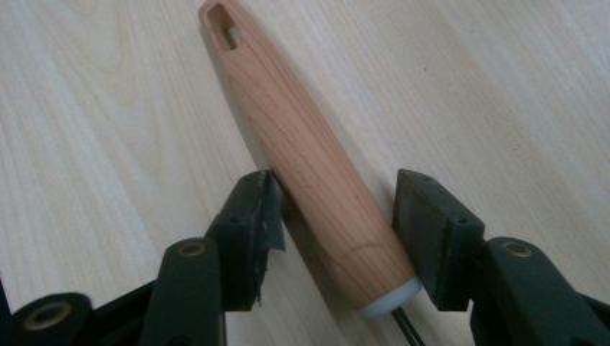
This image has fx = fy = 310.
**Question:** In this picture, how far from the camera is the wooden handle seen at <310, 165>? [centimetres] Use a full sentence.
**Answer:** The distance between the lens and the wooden handle seen at <310, 165> is 8.3 centimetres.

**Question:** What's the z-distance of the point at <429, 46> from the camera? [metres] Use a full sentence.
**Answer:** Looking through the camera, the point at <429, 46> is about 0.124 metres away.

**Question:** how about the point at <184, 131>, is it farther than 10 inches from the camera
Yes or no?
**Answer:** No.

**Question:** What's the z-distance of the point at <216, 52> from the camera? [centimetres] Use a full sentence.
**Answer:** In camera coordinates, the point at <216, 52> has a depth of 11.9 centimetres.

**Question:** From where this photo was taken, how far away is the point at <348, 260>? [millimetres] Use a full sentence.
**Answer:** The estimated depth of the point at <348, 260> from the camera is 75 millimetres.

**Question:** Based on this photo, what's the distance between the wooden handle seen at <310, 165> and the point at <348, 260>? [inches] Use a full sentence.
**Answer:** The real-world distance between the wooden handle seen at <310, 165> and the point at <348, 260> is approximately 1.0 inches.

